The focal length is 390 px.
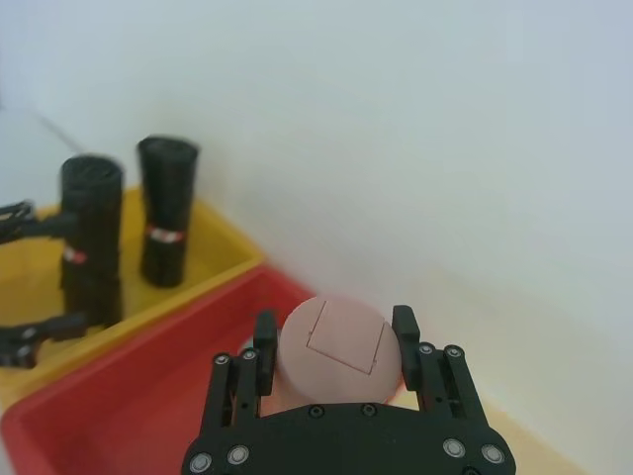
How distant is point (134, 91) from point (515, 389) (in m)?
0.500

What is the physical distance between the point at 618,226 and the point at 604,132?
57 mm

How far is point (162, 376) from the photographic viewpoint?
331 millimetres

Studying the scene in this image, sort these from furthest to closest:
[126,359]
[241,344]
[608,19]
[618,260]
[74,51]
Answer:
[74,51] → [241,344] → [126,359] → [618,260] → [608,19]

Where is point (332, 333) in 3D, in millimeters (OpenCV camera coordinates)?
(5, 35, 139)

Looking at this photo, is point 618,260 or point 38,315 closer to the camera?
point 618,260

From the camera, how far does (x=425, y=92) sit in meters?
0.272

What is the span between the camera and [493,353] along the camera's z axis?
0.313 m

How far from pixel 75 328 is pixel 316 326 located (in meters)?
0.152

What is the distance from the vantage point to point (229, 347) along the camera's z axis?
372 mm

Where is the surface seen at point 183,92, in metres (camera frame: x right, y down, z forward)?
(-0.143, -0.153, 0.409)

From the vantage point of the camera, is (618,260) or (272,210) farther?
(272,210)

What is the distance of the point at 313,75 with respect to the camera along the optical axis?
31.8cm

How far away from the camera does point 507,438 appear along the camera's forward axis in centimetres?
31.5

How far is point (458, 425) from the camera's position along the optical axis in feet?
0.328

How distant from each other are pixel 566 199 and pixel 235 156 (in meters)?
0.293

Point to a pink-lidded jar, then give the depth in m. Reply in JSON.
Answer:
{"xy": [338, 346], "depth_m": 0.136}

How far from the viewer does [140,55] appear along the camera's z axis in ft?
1.400
